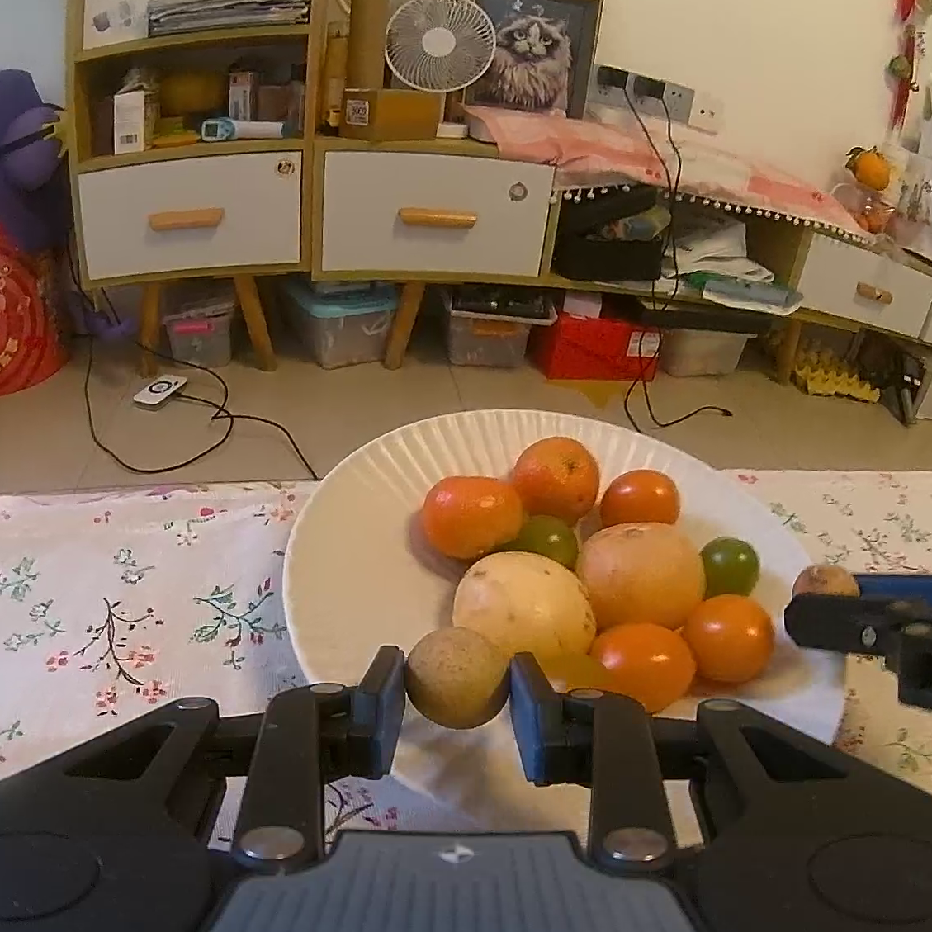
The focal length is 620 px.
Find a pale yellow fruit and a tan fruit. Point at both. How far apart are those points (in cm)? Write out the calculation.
Pale yellow fruit: pixel (517, 600), depth ≈ 20.2 cm
Tan fruit: pixel (641, 574), depth ≈ 21.4 cm
Offset across the image ≈ 4.7 cm
Depth offset = 21.4 - 20.2 = 1.2 cm
Total distance = √(offset across the image² + depth offset²) = √(4.7² + 1.2²) = 4.9 cm
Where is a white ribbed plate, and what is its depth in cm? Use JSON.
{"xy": [366, 582], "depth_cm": 21.7}
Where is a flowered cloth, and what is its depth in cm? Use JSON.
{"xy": [21, 626], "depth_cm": 20.6}
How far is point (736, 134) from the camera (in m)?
1.077
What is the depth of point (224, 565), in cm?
24.9
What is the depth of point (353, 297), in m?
1.012
